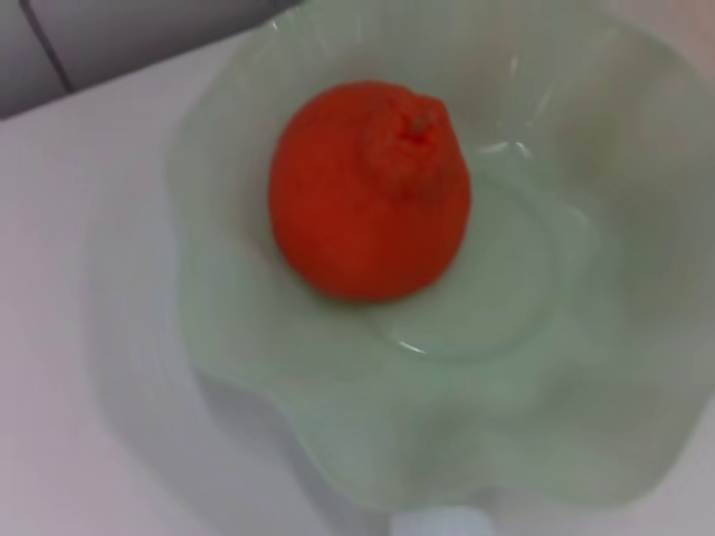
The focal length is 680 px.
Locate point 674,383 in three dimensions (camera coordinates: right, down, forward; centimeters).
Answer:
(11.2, 3.9, 23.8)

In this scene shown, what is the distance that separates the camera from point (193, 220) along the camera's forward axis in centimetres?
24.7

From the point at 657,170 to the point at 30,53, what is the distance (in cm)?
29.3

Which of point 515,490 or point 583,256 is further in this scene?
point 583,256

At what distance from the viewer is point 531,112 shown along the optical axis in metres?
0.298

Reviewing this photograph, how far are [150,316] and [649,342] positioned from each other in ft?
0.628

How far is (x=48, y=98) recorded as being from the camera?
35.6 cm

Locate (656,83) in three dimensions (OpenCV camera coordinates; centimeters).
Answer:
(11.9, -7.3, 26.8)

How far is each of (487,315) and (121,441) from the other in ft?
0.485

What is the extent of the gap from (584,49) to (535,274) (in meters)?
0.094

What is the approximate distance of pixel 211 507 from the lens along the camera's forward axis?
0.241m

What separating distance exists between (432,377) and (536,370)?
40 millimetres

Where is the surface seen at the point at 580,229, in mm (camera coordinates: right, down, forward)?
(98, -18, 290)

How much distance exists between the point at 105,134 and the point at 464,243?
0.556 ft

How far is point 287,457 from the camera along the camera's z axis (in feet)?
0.816

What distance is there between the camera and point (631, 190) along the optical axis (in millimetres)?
280

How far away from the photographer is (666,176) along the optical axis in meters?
0.269

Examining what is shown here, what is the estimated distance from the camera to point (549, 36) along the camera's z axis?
0.284 metres

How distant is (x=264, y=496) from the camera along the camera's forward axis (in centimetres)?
24.3

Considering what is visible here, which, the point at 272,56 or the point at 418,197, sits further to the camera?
the point at 272,56

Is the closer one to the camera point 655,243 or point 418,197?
point 418,197
